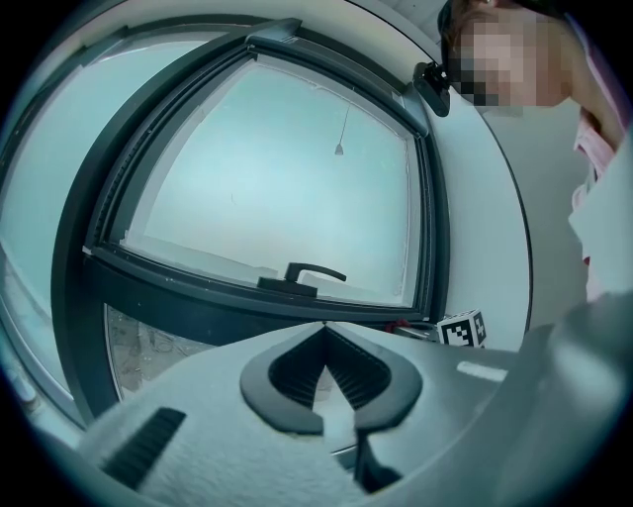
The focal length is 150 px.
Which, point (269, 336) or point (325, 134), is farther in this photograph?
point (325, 134)

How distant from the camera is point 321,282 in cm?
34.4

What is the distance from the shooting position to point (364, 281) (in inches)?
15.51

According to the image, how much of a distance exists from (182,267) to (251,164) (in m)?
0.263

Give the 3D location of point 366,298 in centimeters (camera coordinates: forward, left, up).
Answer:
(39.1, -12.8, -13.1)

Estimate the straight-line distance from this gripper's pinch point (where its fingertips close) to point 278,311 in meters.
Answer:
0.147

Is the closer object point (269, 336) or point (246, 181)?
point (269, 336)

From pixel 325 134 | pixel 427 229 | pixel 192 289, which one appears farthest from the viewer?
pixel 427 229

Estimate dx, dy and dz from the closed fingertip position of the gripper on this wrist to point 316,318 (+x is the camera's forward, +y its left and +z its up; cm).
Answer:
(14.6, 1.3, -6.8)

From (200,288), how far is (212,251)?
0.099 metres

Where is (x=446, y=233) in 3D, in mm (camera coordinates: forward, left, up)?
(416, -428, 61)

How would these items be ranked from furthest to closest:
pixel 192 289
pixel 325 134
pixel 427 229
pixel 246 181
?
pixel 427 229, pixel 325 134, pixel 246 181, pixel 192 289

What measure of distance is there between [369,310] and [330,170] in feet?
1.215

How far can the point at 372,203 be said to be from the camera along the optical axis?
0.430m

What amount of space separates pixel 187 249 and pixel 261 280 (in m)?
0.168

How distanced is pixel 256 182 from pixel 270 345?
1.081 feet

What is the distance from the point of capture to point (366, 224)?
41.3 cm

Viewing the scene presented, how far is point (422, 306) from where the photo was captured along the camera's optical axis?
0.384 meters

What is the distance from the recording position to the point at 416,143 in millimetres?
513

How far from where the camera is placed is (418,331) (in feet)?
0.877

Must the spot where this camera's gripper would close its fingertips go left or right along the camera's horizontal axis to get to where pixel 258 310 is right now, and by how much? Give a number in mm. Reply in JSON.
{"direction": "left", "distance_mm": 104}

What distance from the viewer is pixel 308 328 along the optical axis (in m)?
0.097

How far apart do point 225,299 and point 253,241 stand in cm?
13.5

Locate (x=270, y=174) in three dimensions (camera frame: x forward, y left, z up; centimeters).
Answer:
(31.7, 11.5, 17.8)

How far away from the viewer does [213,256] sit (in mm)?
259

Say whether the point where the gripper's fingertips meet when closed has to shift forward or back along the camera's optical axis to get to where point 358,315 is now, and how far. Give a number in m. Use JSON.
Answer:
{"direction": "forward", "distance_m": 0.181}

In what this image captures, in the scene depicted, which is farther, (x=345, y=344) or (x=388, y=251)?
(x=388, y=251)
